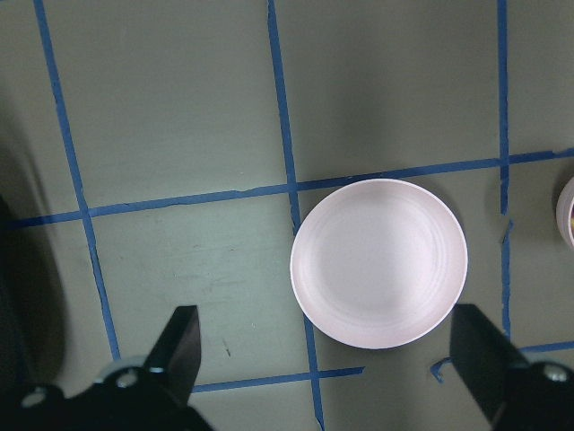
**Question:** Please work out how wide the plate is.
**Answer:** about 19.9 cm

